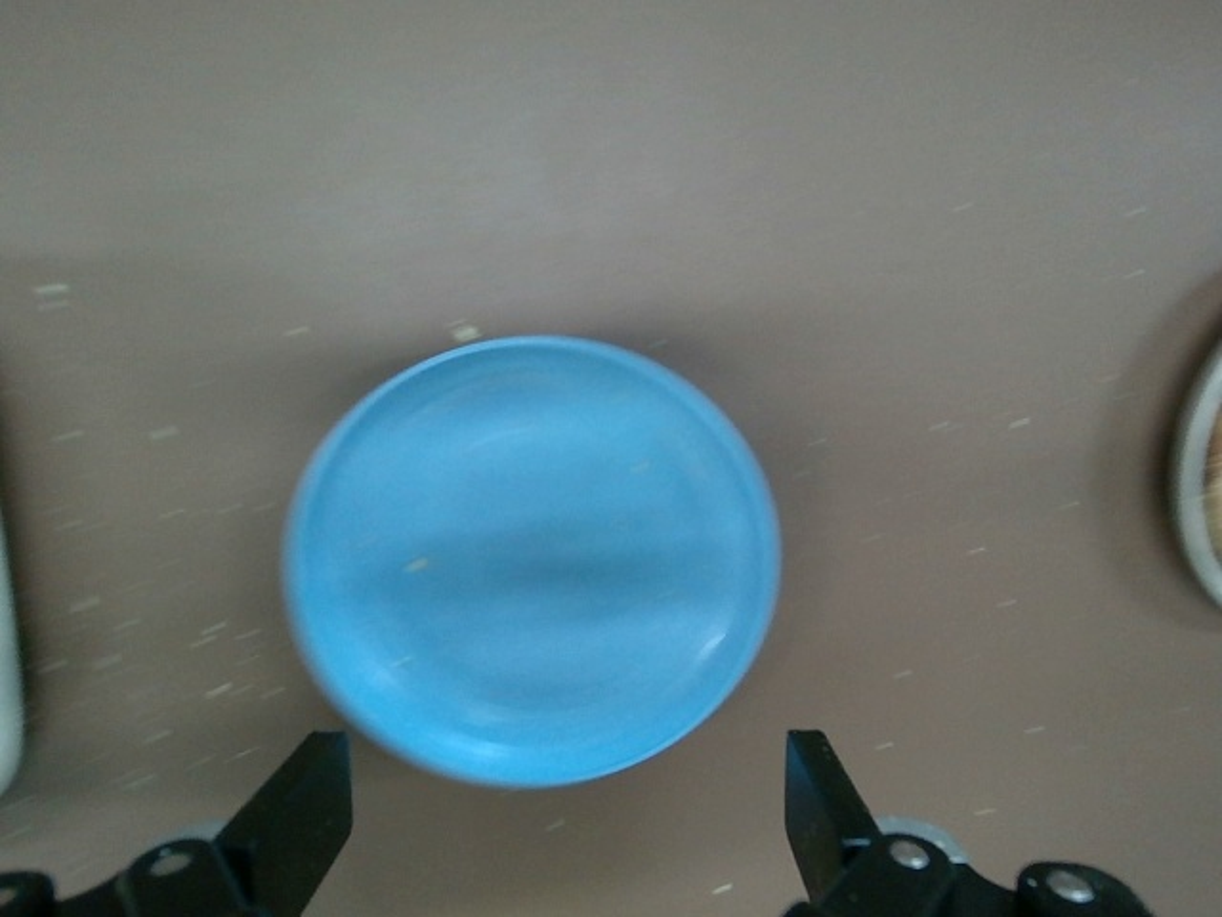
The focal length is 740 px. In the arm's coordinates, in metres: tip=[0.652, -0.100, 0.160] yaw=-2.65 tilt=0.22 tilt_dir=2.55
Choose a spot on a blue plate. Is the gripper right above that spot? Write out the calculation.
Blue plate: pixel (531, 549)
Where the gripper would land: (553, 507)
Gap right in the picture ≈ -0.011 m
Gap up in the picture ≈ -0.018 m
Picture right, in the arm's axes = (cos(yaw), sin(yaw)) = (cos(-2.65), sin(-2.65)) = (-0.882, -0.472)
Picture up, in the arm's axes = (-sin(yaw), cos(yaw)) = (0.472, -0.882)
Move = gap right · picture right + gap up · picture up = -0.011 · (-0.882, -0.472) + (-0.018) · (0.472, -0.882) = (0.001, 0.021) m
New position = tip + move = (0.652, -0.100) + (0.001, 0.021) = (0.653, -0.079) m
Length of the move = √(0.001² + 0.021²) = 0.021 m
Lined up (within 0.02 m)? 0.021 ≥ 0.02, so no
